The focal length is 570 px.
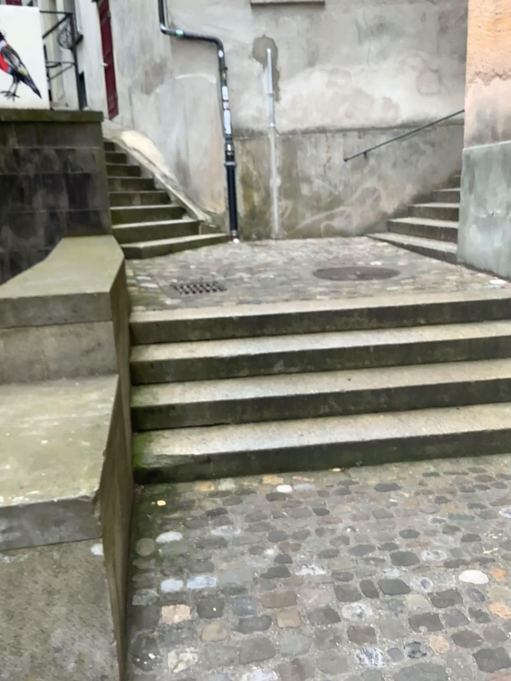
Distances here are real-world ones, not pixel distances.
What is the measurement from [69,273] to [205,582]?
1454 mm

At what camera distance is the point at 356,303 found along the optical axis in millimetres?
3738

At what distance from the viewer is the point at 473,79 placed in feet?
14.4

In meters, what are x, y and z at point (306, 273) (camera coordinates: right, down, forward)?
(0.41, -0.47, 4.52)

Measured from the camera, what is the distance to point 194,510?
248cm

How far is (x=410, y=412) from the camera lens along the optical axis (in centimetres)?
305

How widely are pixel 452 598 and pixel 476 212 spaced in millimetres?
3401

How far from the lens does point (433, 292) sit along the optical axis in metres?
3.90

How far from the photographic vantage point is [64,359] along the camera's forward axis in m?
2.28

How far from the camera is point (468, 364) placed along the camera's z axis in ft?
10.9

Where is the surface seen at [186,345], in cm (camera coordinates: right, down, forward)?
(-41, 8, 339)

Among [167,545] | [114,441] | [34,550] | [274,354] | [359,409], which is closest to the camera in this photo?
[34,550]

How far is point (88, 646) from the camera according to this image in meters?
1.49

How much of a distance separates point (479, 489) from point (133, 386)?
1.84m

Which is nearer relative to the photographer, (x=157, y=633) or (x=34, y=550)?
(x=34, y=550)

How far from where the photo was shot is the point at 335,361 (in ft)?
11.0

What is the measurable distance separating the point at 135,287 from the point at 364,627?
3.11 meters

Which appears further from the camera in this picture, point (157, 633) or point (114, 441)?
point (114, 441)

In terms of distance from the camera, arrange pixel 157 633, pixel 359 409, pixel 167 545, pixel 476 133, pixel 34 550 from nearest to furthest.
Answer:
pixel 34 550, pixel 157 633, pixel 167 545, pixel 359 409, pixel 476 133

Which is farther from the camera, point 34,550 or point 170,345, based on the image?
point 170,345

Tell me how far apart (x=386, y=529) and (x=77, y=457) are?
134 centimetres

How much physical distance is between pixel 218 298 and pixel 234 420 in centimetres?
122

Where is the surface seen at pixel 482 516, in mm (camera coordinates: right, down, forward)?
(944, 760, 2367)
